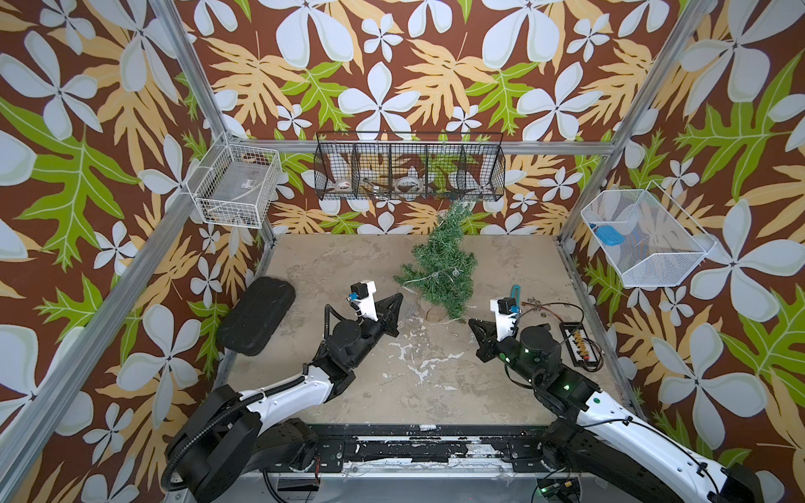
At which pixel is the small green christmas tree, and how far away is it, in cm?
(443, 270), 78.6 cm
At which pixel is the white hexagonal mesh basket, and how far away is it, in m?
(661, 244), 0.800 m
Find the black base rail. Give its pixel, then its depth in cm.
(496, 447), 77.4 cm
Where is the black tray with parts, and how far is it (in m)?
(576, 334), 0.947 m
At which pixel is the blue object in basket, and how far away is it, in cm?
(608, 234), 88.1 cm
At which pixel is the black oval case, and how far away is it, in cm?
(250, 324), 91.1 cm
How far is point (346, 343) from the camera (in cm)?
59.7
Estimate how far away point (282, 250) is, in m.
1.209
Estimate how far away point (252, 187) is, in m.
0.868
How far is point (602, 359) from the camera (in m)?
0.909
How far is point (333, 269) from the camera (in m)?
1.133
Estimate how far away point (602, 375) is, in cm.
89.3
